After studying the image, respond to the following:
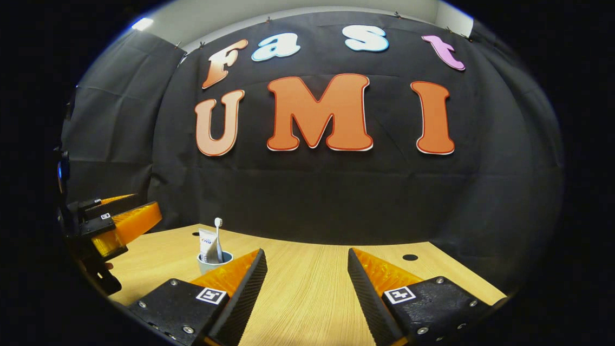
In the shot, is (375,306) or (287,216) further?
(287,216)

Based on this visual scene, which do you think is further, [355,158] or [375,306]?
[355,158]

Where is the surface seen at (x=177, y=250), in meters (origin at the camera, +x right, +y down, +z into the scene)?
(-0.425, 0.273, 0.410)

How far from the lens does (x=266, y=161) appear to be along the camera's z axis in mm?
655

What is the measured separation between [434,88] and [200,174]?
111.0cm

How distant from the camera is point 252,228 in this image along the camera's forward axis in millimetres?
687

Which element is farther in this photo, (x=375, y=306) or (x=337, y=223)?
(x=337, y=223)

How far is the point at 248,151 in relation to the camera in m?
0.68

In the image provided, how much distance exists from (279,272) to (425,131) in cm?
67.9

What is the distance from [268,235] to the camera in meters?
0.67

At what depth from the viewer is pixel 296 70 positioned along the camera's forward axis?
2.020 ft

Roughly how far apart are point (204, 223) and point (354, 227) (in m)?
0.72

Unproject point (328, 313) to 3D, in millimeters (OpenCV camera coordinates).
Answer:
(42, 284, 223)

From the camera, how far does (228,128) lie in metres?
0.70

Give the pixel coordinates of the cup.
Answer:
(213, 259)

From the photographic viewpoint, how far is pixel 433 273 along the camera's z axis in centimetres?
31.4

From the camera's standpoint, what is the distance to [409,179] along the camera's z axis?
53.8cm

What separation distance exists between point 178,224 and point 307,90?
944 mm
